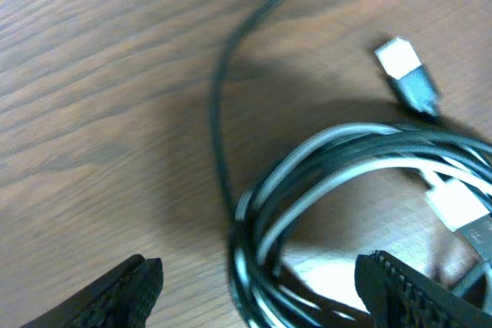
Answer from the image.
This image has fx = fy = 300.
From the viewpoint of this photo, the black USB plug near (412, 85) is 5.0 in away.
